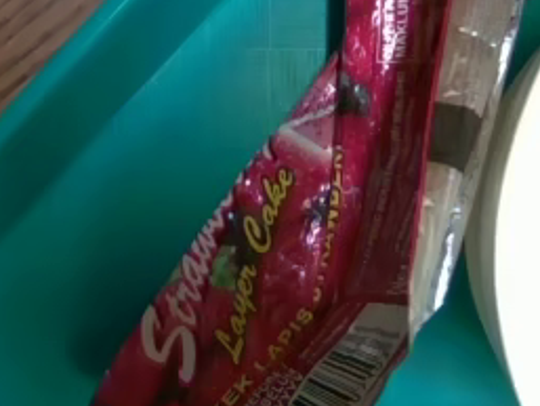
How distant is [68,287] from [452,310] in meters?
0.082

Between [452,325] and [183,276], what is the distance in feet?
0.193

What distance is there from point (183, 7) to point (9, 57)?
40 millimetres

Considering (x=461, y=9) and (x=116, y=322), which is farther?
(x=116, y=322)

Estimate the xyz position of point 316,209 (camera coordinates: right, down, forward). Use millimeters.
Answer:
(8, 1, 126)

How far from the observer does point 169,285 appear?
0.134m

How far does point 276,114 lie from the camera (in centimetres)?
14.4

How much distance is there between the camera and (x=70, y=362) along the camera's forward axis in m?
0.145

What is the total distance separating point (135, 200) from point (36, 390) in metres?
0.048

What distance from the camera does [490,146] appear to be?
10.4 centimetres

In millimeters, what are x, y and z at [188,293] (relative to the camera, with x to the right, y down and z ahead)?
(-16, 18, 131)

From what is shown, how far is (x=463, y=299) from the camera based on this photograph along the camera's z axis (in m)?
0.149

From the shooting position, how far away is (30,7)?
143mm

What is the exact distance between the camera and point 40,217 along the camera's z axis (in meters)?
0.143

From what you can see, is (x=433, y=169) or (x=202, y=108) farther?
(x=202, y=108)

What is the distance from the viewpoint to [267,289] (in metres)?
0.125

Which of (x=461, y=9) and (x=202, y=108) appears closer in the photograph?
(x=461, y=9)

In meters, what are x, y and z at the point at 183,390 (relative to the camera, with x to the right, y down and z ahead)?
(-0.016, 0.035, 0.126)

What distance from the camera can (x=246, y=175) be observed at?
0.135m

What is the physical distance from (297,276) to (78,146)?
2.13 inches

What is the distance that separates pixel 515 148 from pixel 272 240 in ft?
0.151
